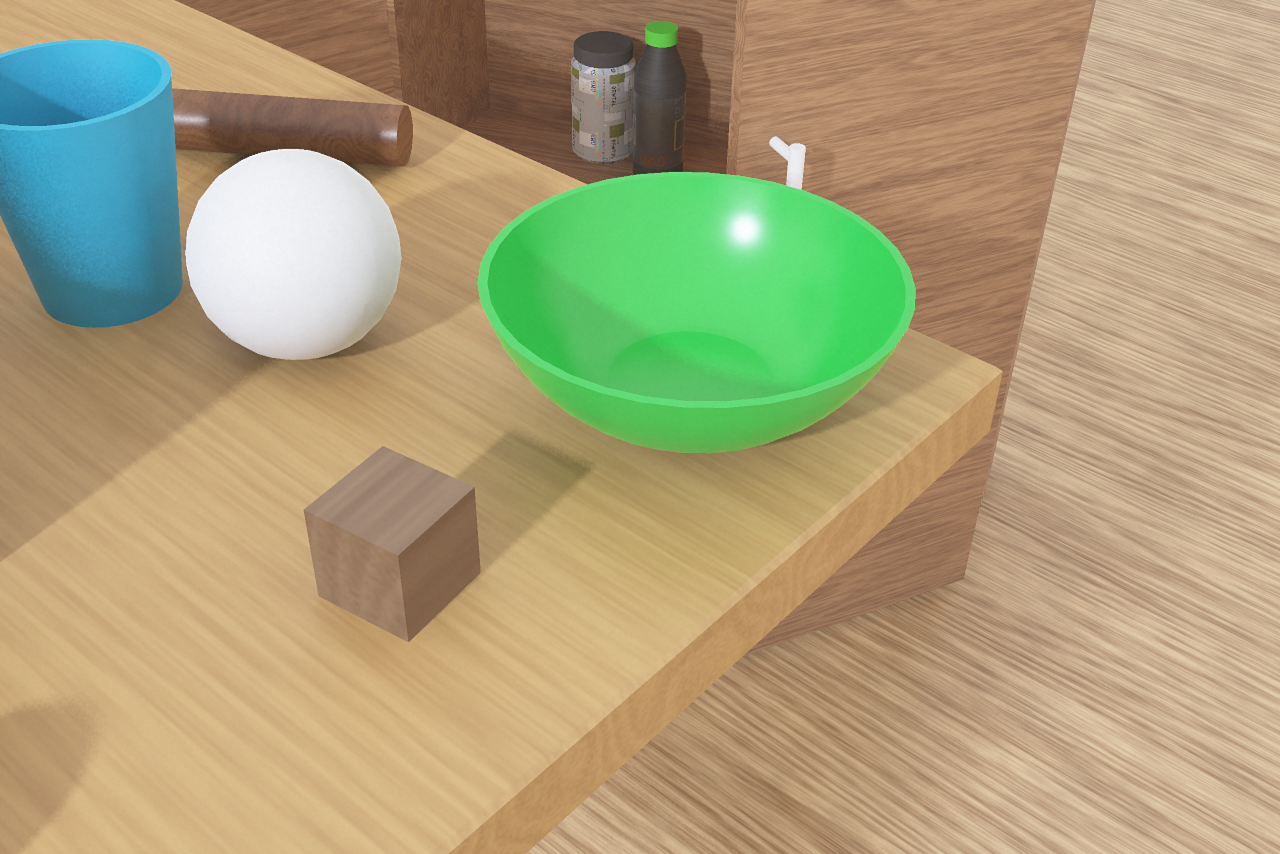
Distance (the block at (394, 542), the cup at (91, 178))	178 mm
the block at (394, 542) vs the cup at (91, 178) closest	the block
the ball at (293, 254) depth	428 mm
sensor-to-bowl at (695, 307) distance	491 mm
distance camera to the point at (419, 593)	370 mm
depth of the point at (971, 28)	1001 mm
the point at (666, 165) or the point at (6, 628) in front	the point at (6, 628)
